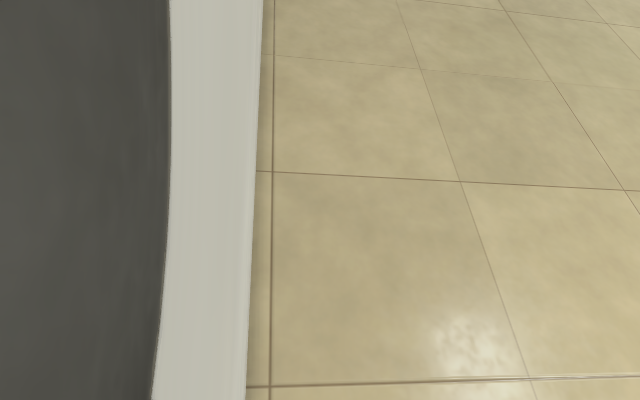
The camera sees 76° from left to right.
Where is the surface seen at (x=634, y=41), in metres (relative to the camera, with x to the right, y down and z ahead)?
(1.648, -0.831, 2.143)

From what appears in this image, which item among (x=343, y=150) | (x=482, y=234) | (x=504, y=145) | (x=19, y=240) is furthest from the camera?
(x=504, y=145)

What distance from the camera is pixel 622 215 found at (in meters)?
1.327

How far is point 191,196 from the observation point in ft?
0.083

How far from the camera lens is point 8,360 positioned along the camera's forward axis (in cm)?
26.5

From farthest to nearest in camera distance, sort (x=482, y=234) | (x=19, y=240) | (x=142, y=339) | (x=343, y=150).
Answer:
(x=343, y=150), (x=482, y=234), (x=142, y=339), (x=19, y=240)

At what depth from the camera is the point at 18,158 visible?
10.50 inches

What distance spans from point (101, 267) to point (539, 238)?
1.183 metres

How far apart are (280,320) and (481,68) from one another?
1405 millimetres

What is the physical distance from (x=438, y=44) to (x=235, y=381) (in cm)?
193.2

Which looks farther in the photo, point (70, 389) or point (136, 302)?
point (136, 302)

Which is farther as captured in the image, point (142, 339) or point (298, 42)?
point (298, 42)

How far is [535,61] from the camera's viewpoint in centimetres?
185.8

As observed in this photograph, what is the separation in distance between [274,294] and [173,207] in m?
0.993

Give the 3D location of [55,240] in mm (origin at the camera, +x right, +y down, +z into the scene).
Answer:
(-208, 32, 321)

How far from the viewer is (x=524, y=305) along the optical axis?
1066 mm

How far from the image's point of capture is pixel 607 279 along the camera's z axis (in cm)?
115.9

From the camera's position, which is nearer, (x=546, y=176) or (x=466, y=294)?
(x=466, y=294)

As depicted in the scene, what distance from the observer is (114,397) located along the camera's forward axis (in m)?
0.480

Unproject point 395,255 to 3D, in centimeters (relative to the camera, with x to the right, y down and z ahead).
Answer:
(20.3, 15.0, 110.2)

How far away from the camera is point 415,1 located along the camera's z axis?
80.61 inches

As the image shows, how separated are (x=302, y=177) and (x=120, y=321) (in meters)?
0.785

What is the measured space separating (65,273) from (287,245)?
0.743m
